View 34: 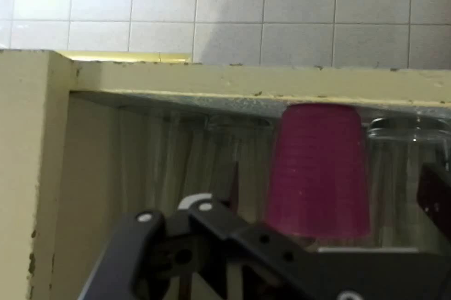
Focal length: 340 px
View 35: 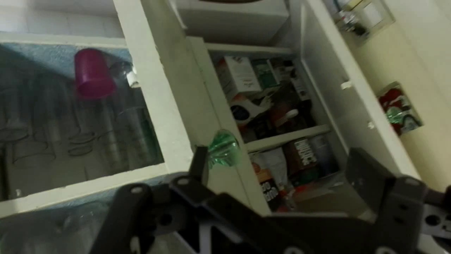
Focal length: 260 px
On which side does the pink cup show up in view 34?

right

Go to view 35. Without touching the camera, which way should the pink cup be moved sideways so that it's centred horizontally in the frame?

right

